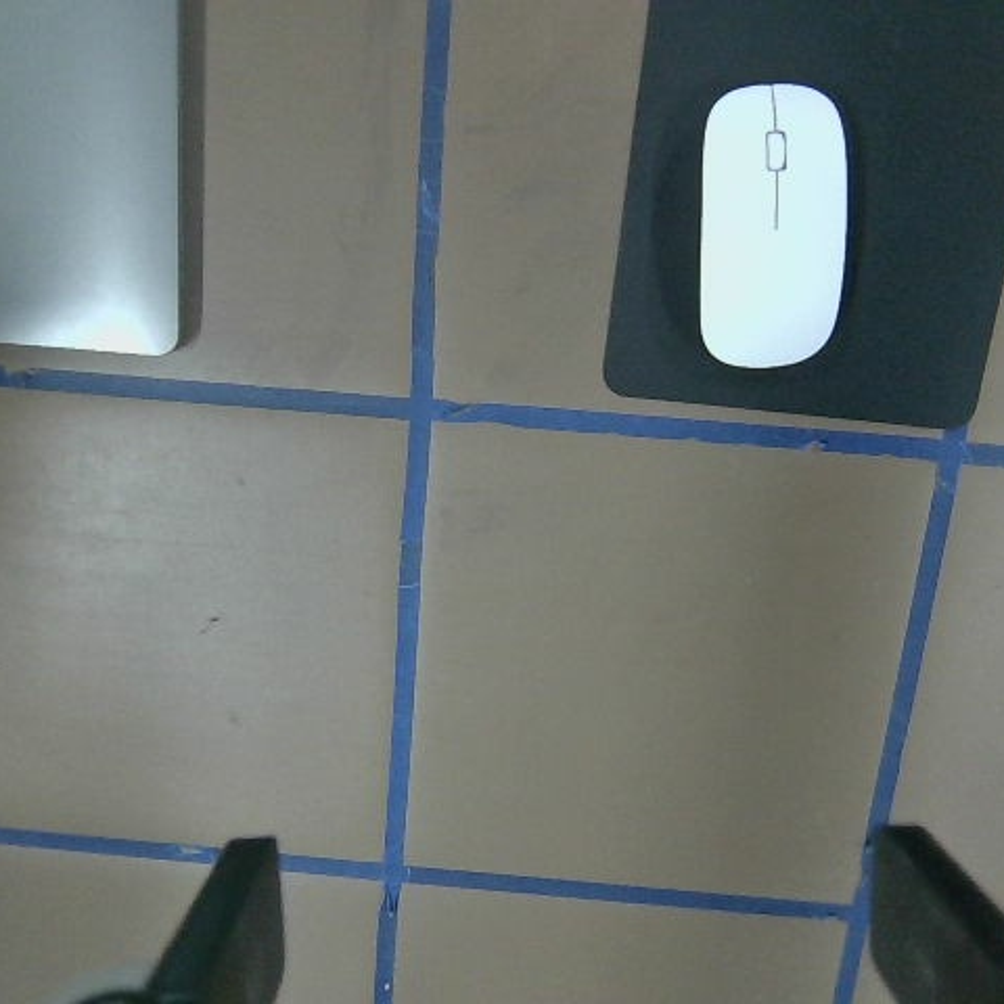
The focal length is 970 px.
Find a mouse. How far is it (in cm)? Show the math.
Position in the image: (774, 137)
Endpoints: (771, 367), (776, 85)
Span in the image = √((776 - 771)² + (367 - 85)²) = 282 px
Real span ≈ 11.2 cm
Depth = focal length × real span / span in the image = 970 × 11.2 / 282 = 38.5 cm
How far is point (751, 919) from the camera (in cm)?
49.7
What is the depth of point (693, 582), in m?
0.45
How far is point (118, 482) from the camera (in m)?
0.45
